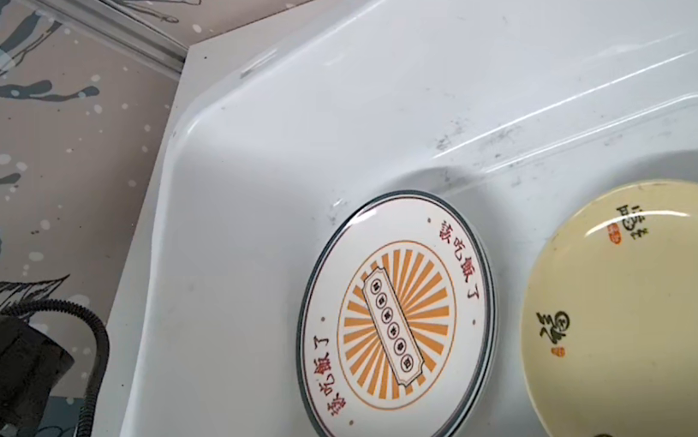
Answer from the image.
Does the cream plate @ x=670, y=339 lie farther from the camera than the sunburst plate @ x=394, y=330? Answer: no
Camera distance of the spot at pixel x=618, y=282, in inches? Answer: 12.3
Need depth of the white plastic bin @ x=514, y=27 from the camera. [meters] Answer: 0.329
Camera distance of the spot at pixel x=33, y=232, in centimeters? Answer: 81.2
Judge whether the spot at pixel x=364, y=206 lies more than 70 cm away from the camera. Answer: no
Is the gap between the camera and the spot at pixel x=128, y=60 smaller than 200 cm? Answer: yes
